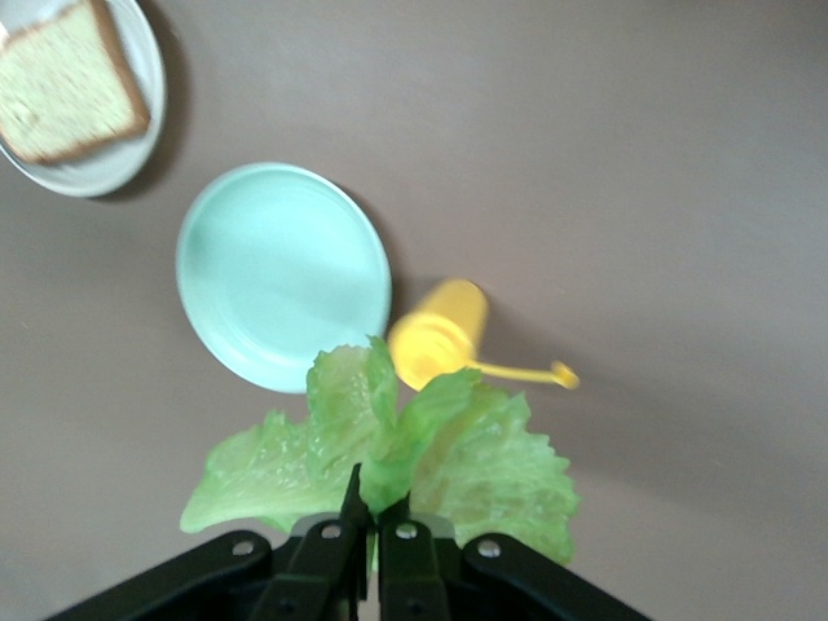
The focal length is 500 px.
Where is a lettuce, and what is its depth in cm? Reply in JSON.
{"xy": [458, 449], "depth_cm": 13.9}
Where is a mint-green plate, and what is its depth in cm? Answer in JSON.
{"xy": [282, 272], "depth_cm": 45.3}
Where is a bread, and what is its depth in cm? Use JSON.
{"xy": [70, 96], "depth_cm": 43.9}
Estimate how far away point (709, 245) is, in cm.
37.1
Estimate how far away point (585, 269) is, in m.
0.394
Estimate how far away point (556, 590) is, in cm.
9.5
